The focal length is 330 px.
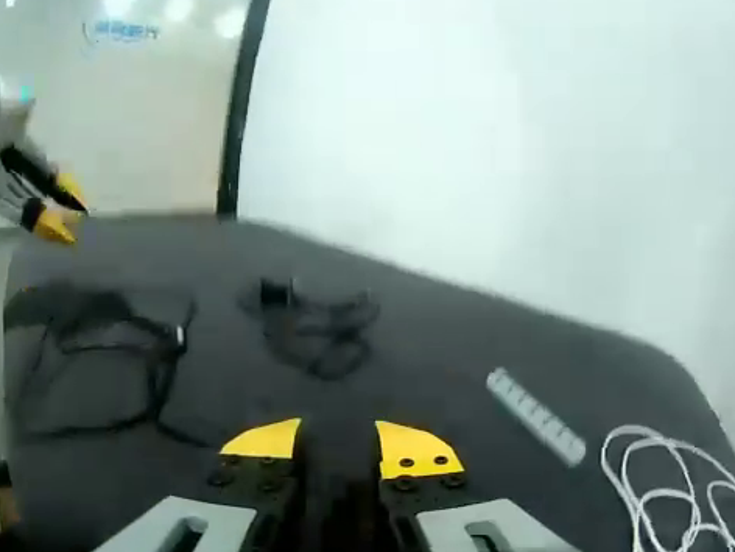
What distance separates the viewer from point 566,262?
1.716ft

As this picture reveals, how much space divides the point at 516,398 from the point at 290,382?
19.8cm

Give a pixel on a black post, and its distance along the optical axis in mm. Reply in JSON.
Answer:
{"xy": [248, 55], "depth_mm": 852}

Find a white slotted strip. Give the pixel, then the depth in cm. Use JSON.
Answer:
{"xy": [536, 418], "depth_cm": 23.2}

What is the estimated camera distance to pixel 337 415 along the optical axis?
22.4 cm

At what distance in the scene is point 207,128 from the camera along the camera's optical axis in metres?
0.891

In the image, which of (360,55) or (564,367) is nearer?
(564,367)

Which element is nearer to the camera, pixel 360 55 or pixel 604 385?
pixel 604 385

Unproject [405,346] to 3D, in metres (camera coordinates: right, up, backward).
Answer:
(0.042, -0.077, -0.351)

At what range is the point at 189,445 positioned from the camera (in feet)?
0.526

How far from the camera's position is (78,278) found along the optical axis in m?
0.333

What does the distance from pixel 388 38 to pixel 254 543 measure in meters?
0.843

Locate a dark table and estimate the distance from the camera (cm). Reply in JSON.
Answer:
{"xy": [471, 351], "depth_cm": 36.4}

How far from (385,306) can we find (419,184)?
313 mm

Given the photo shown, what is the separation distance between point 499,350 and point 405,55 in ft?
2.077

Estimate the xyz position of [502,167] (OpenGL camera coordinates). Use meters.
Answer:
(0.256, 0.203, -0.561)

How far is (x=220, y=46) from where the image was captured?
798mm

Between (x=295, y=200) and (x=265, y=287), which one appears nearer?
(x=265, y=287)

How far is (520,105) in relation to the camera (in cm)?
51.2

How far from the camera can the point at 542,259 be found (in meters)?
0.548

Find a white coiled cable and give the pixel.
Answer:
(673, 499)
